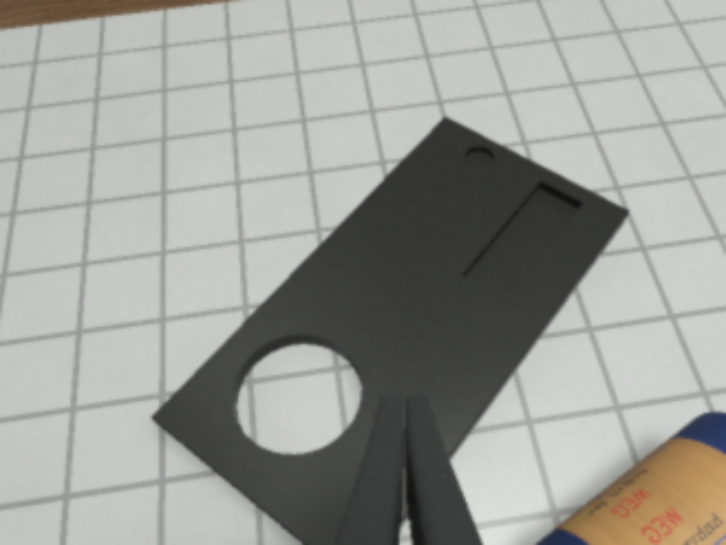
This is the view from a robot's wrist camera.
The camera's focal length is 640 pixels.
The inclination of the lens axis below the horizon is 56°.
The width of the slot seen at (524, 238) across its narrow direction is 2.1 cm.
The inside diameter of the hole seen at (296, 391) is 4.8 cm.
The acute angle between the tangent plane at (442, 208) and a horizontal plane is 0°.
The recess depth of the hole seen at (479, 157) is 0.3 cm.
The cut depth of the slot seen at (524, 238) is 0.5 cm.
